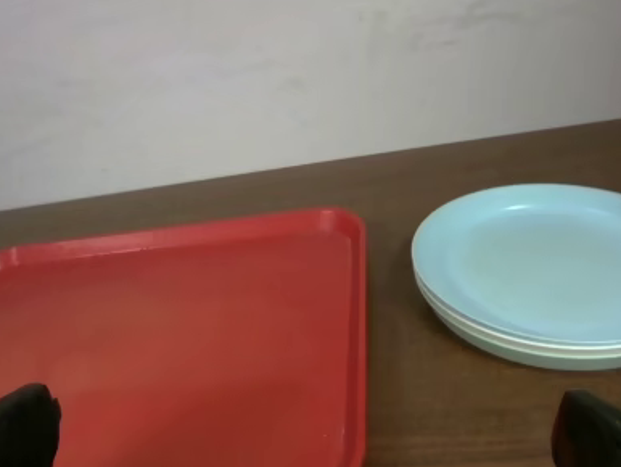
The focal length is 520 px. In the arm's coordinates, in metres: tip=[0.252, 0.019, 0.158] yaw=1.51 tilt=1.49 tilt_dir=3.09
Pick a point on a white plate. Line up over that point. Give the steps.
White plate: pixel (562, 264)
Going straight down, the gripper lands: below the picture
Error right in the picture ≈ 0.155 m
Error up in the picture ≈ 0.247 m
Picture right, in the arm's axes = (cos(yaw), sin(yaw)) = (cos(1.51), sin(1.51)) = (0.061, 0.998)
Picture up, in the arm's axes = (-sin(yaw), cos(yaw)) = (-0.998, 0.061)
Move = error right × picture right + error up × picture up = 0.155 × (0.061, 0.998) + 0.247 × (-0.998, 0.061) = (-0.237, 0.170) m
New position = tip + move = (0.252, 0.019) + (-0.237, 0.170) = (0.015, 0.189) m
Length of the move = √((-0.237)² + 0.170²) = 0.292 m
Lined up already (within 0.02 m)? 0.292 ≥ 0.02, so no
